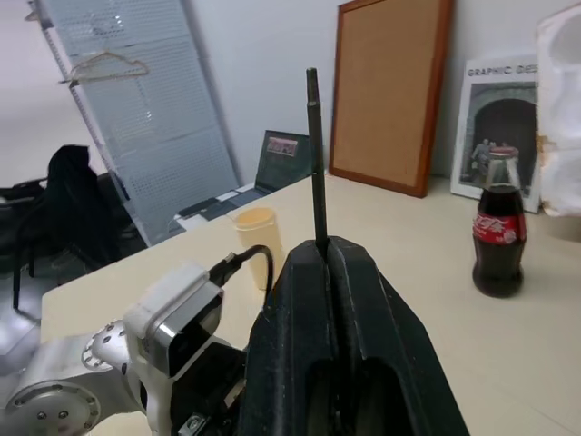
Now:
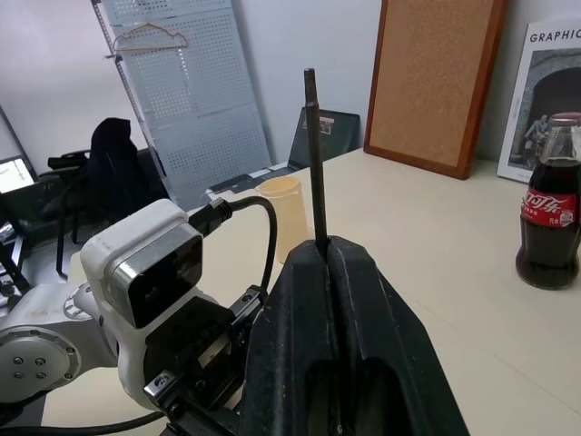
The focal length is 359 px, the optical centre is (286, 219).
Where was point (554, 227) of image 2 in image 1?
[500, 244]
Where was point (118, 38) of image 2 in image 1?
[76, 68]
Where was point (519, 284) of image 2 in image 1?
[475, 295]
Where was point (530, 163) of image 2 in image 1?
[478, 182]
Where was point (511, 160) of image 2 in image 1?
[461, 179]
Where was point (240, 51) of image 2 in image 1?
[200, 76]
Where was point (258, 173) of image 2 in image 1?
[225, 195]
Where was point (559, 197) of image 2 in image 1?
[503, 219]
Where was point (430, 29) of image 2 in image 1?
[382, 62]
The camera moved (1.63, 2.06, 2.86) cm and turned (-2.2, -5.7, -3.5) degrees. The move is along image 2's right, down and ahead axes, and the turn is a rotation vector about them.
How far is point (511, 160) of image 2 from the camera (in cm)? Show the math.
Same point in image 1: (461, 179)
Lens distortion: small
Corrected for the turn = (461, 179) rotated by (2.2, 5.7, 3.5) degrees = (511, 175)
Shift in y = 175 − 160 = 15 px
Pixels from centre = 175 − 219 = -44 px
Depth = (focal length × move down − pixels from centre × move ahead) ÷ shift = (359 × 2.06 − (-44) × 2.86) ÷ 15 = (739.54 − (-125.84)) ÷ 15 = 865.38 ÷ 15 = 57.7 cm
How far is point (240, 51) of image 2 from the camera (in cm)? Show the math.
Same point in image 1: (200, 76)
Lens distortion: small
Corrected for the turn = (200, 76) rotated by (2.2, 5.7, 3.5) degrees = (245, 59)
Shift in y = 59 − 51 = 8 px, too small to triangulate
Depth ≈ 138.7 cm
